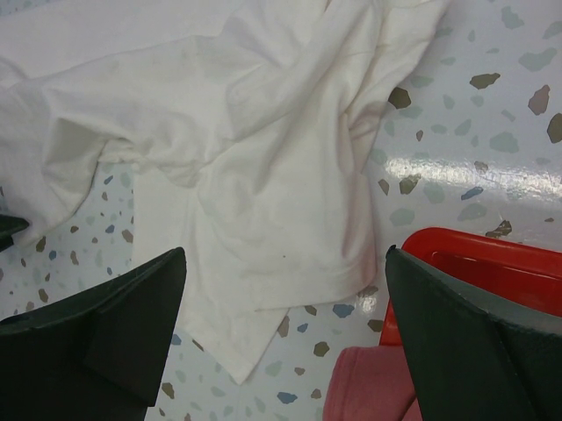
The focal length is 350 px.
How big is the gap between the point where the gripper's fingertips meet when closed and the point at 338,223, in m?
0.154

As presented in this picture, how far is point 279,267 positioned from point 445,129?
7.16 inches

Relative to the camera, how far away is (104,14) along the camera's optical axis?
15.82 inches

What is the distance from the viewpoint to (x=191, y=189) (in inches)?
14.10

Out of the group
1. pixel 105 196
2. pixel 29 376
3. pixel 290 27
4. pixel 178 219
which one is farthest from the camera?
pixel 105 196

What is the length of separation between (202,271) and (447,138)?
0.257 m

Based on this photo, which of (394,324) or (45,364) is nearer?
(45,364)

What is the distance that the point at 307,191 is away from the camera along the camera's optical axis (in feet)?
1.018

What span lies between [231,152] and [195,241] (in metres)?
0.102

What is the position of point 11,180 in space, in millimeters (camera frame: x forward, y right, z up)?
(471, -382, 49)

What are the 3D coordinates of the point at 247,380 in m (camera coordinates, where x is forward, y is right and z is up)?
(0.336, -0.040, -0.161)

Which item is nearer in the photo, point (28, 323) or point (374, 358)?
point (28, 323)

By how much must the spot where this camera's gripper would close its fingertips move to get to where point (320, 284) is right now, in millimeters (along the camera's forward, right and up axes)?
(156, 30, -43)

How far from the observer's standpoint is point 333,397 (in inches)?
8.32

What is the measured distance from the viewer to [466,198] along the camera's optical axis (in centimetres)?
26.2

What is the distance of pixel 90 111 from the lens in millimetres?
326

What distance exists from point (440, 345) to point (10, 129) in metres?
0.587

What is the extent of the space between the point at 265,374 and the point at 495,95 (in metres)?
0.307

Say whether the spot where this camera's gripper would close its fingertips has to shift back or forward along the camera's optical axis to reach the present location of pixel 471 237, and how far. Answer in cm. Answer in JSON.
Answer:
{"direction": "forward", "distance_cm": 4.2}

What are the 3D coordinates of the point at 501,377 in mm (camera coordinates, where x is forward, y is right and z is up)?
(69, 43, -33)

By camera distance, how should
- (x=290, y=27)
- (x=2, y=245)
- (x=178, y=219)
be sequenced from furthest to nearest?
(x=2, y=245)
(x=178, y=219)
(x=290, y=27)

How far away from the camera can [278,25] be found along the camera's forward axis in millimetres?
315

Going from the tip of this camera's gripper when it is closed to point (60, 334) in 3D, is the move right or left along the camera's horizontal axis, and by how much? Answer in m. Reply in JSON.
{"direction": "left", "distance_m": 0.044}

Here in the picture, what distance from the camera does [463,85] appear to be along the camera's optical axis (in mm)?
262

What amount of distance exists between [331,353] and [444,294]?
233mm

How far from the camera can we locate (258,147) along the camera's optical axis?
31.0cm

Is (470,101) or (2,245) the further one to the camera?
(2,245)
